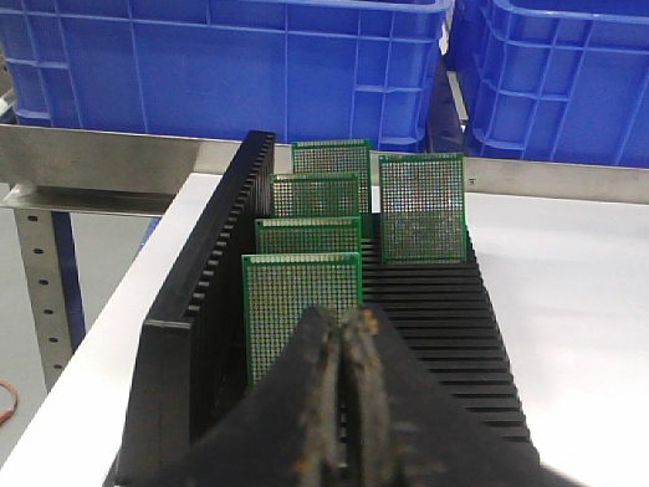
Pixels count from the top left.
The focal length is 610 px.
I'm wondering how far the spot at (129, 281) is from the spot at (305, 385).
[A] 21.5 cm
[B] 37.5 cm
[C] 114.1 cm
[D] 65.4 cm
B
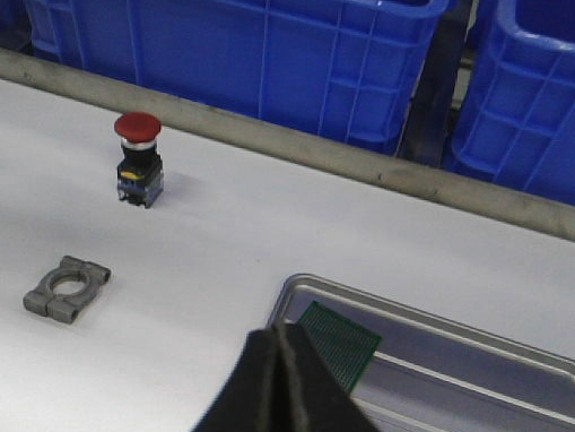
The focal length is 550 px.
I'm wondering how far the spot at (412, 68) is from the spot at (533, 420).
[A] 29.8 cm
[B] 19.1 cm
A
